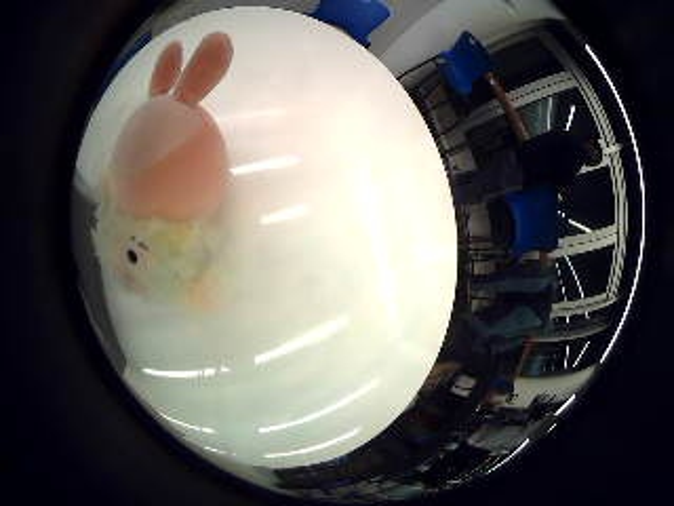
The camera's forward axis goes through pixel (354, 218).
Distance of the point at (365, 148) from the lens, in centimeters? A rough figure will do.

About 20 cm from the camera.

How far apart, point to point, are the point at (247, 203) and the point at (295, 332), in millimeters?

They're about 130 mm apart.

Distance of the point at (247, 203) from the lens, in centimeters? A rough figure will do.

12 cm or so.

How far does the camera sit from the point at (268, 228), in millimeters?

Roughly 129 mm from the viewpoint.

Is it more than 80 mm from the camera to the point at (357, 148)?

yes

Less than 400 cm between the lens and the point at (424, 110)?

yes

